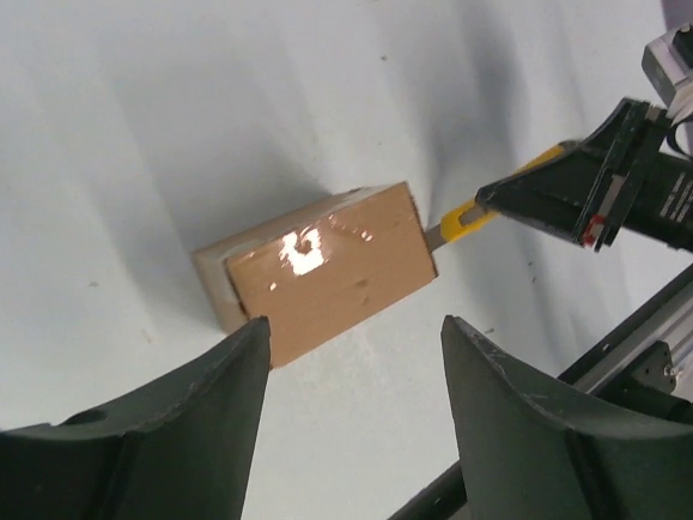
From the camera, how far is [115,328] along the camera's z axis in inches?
11.52

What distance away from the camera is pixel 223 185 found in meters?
0.316

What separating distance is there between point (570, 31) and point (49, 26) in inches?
17.46

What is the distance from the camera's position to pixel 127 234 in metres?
0.292

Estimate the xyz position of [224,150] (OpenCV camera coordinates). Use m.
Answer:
(-0.081, -0.073, 0.314)

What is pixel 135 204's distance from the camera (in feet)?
0.961

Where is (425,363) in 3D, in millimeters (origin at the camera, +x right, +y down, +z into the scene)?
(69, 90, 403)

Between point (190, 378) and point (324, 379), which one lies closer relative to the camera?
point (190, 378)

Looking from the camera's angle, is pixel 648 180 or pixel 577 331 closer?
pixel 648 180

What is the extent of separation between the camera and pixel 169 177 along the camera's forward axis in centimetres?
30.1

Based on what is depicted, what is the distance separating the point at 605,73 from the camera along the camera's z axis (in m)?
0.483

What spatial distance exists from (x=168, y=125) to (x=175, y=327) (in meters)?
0.130

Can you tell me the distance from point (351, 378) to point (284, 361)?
14.6cm

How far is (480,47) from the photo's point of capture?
0.406 metres

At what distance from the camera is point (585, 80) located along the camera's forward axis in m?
0.470

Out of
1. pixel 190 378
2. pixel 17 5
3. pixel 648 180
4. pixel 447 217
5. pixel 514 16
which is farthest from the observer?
pixel 514 16

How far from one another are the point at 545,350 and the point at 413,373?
6.40 inches

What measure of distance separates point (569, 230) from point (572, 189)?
0.029 m

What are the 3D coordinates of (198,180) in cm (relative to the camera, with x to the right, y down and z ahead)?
(-9.7, -5.2, 30.8)

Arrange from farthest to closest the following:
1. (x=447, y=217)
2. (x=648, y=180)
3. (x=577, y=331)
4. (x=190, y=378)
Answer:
1. (x=577, y=331)
2. (x=447, y=217)
3. (x=648, y=180)
4. (x=190, y=378)

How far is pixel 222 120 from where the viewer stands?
12.29 inches

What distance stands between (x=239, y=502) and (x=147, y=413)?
0.172 feet

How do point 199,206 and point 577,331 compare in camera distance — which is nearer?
point 199,206
